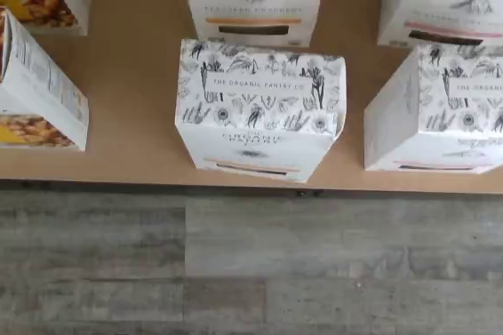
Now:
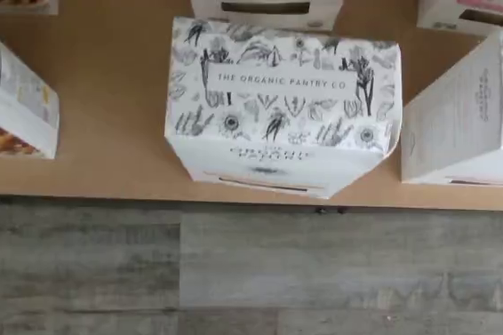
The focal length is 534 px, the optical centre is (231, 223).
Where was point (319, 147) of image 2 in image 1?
[286, 131]
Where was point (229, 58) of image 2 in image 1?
[221, 68]
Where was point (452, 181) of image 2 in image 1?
[401, 166]
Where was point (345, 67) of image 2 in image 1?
[303, 74]
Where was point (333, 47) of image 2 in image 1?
[295, 60]
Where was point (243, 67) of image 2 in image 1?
[231, 74]
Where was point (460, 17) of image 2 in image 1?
[409, 36]
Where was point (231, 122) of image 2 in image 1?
[222, 113]
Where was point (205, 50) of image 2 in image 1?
[204, 62]
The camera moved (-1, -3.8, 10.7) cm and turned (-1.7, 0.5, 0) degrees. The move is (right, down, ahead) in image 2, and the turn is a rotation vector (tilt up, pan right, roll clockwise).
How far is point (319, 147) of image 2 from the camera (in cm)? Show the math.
In image 1: (286, 131)
Lens distortion: small
Without the rotation = (286, 131) rotated by (1.7, -0.5, 0) degrees = (282, 115)
Parallax in x = 282 - 319 = -37 px
Pixels from centre = 282 - 231 = 51 px
Depth = (focal length * move right - pixels from centre * move ahead) / parallax = (534 * (-1) - 51 * 10.7) / (-37) = (-534 - 545.7) / (-37) = -1079.7 / (-37) = 29.2 cm
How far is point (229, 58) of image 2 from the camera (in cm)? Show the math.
In image 1: (221, 68)
Lens distortion: small
Without the rotation = (221, 68) rotated by (1.7, -0.5, 0) degrees = (216, 51)
Parallax in x = 216 - 229 = -13 px
Pixels from centre = 216 - 231 = -15 px
Depth = (focal length * move right - pixels from centre * move ahead) / parallax = (534 * (-1) - (-15) * 10.7) / (-13) = (-534 - (-160.5)) / (-13) = -373.5 / (-13) = 28.7 cm
